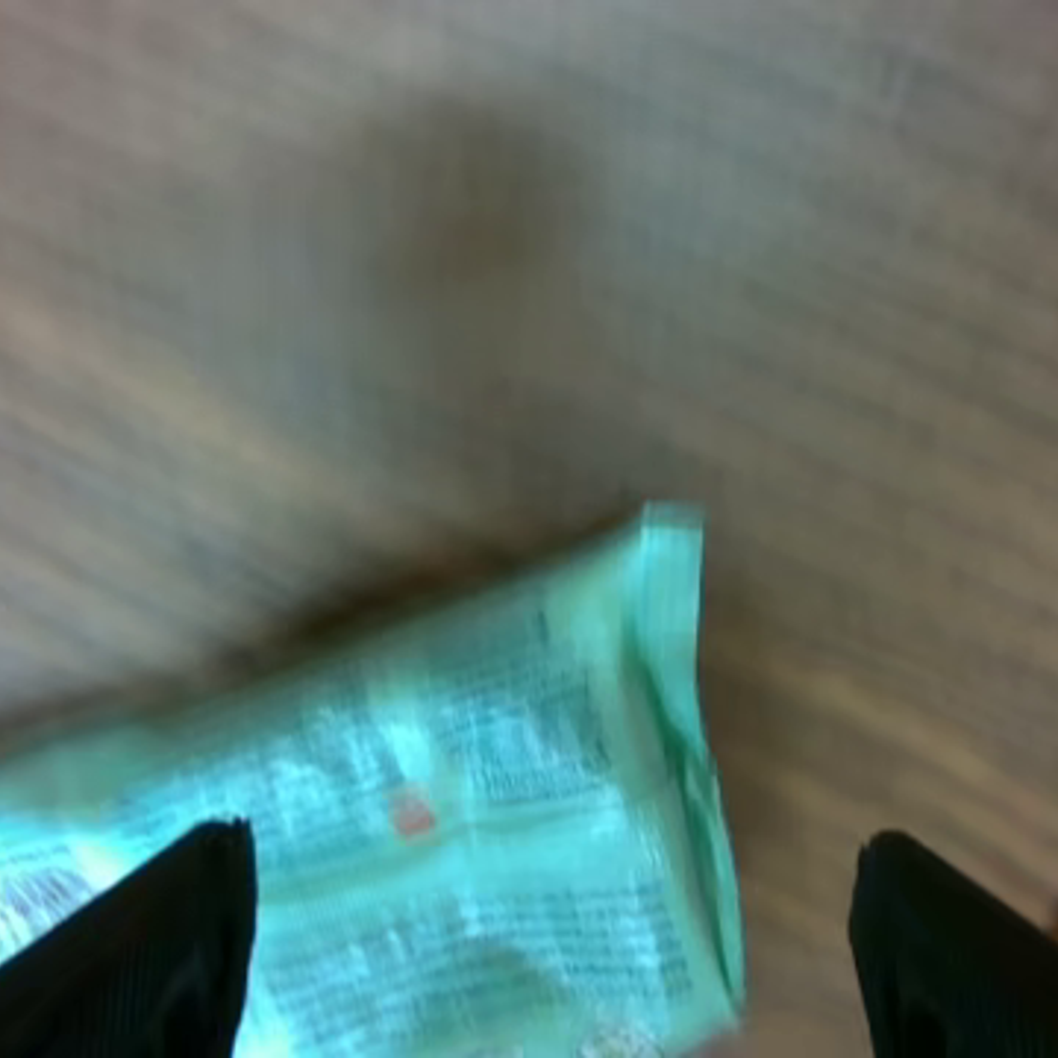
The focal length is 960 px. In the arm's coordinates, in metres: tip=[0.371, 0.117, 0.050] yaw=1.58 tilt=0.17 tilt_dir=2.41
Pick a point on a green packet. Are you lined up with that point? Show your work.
Green packet: pixel (468, 780)
Where the gripper would land: (528, 688)
Offset right in the picture ≈ -0.009 m
Offset up in the picture ≈ -0.014 m
Picture right, in the arm's axes = (cos(yaw), sin(yaw)) = (cos(1.58), sin(1.58)) = (-0.009, 1.000)
Picture up, in the arm's axes = (-sin(yaw), cos(yaw)) = (-1.000, -0.009)
Move = offset right × picture right + offset up × picture up = -0.009 × (-0.009, 1.000) + (-0.014) × (-1.000, -0.009) = (0.014, -0.009) m
Target = tip + move = (0.371, 0.117) + (0.014, -0.009) = (0.385, 0.108) m
Length of the move = √(0.014² + (-0.009)²) = 0.017 m
Lined up (within 0.02 m)? 0.017 < 0.02, so yes
